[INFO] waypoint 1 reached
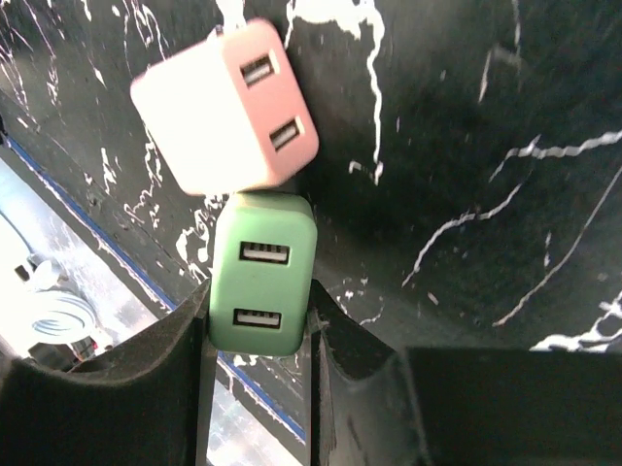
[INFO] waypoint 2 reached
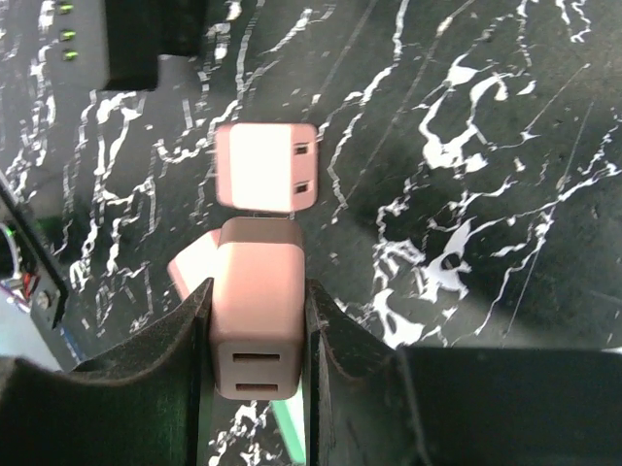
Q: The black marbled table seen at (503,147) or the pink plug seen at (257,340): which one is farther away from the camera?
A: The black marbled table
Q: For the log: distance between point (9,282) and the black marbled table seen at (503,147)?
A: 22.6 in
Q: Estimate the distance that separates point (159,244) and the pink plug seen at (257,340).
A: 8.2 in
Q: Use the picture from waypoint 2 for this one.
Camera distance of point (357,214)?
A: 7.9 in
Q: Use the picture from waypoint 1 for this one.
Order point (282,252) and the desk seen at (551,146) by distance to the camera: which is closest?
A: The desk seen at (551,146)
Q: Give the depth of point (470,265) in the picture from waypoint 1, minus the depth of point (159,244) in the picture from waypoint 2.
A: -7.0 in
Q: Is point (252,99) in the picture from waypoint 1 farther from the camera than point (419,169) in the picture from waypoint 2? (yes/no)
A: No
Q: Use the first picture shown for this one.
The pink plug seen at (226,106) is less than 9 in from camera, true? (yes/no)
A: Yes
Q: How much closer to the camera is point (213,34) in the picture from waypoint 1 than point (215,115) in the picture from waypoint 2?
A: 4.5 in
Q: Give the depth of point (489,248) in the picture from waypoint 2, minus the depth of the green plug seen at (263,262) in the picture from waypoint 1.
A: 2.3 in
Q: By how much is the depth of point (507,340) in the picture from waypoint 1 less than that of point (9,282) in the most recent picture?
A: 14.7 in
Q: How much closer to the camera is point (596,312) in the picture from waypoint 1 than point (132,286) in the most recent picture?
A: 8.9 in
